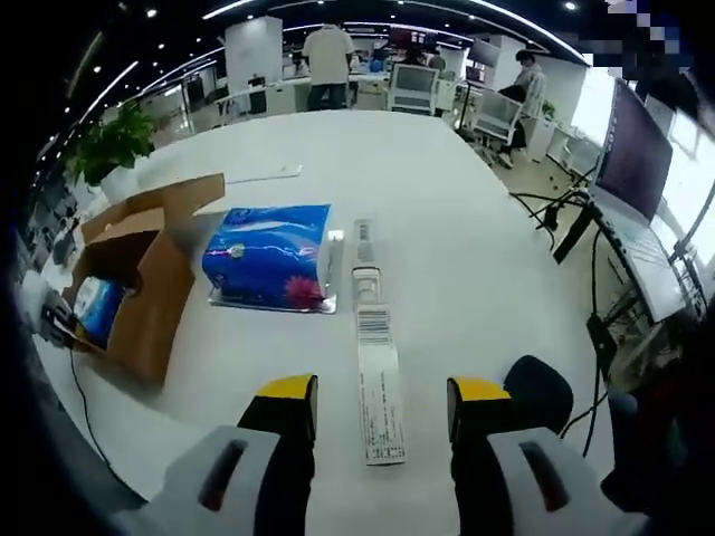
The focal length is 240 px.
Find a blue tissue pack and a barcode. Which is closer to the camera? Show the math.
Blue tissue pack: pixel (266, 259), depth ≈ 20.4 cm
Barcode: pixel (373, 321), depth ≈ 16.7 cm
Compare the depths: 16.7 < 20.4
Closer: barcode
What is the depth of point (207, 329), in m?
0.207
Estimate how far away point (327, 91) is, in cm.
203.4
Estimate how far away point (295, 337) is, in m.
0.215
